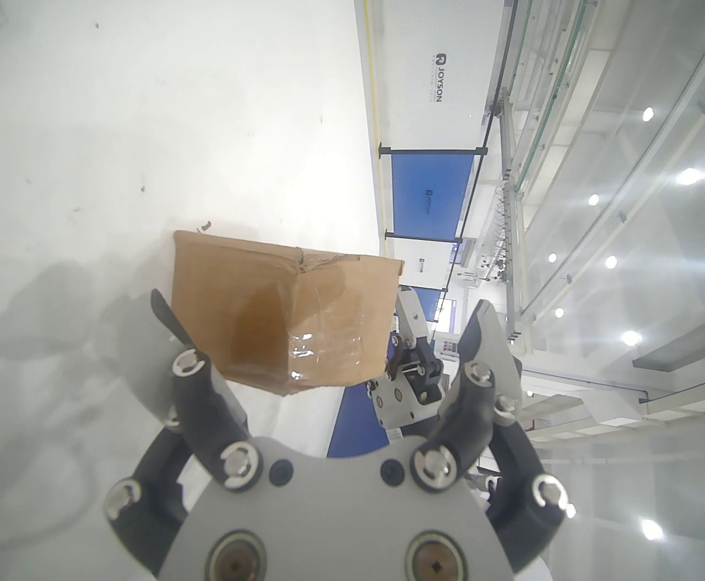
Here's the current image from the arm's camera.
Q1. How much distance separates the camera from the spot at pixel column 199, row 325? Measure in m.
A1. 0.138 m

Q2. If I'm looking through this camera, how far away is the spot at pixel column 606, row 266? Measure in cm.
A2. 429.2 cm

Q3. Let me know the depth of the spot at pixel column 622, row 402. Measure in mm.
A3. 4178 mm

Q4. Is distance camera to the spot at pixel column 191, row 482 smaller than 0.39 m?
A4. yes

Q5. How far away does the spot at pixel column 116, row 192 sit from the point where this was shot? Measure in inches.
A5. 4.5 in

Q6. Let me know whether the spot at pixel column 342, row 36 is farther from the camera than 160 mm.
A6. yes

